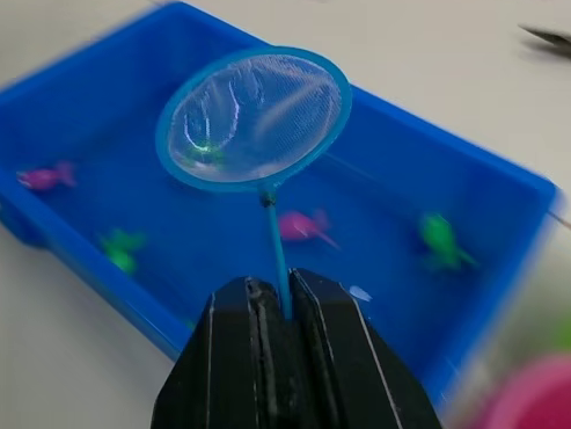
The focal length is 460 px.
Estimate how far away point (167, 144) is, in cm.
17.5
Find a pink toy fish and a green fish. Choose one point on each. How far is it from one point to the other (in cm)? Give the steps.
Pink toy fish: at (297, 226), depth ≈ 28.3 cm
Green fish: at (436, 230), depth ≈ 27.8 cm
Difference across the image ≈ 8.5 cm
Depth difference = 28.3 − 27.8 = 0.5 cm
Straight-line distance = √(difference across the image² + depth difference²) = √(8.5² + 0.5²) = 8.5 cm
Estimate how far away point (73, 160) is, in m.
0.33
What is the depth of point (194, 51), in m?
0.34
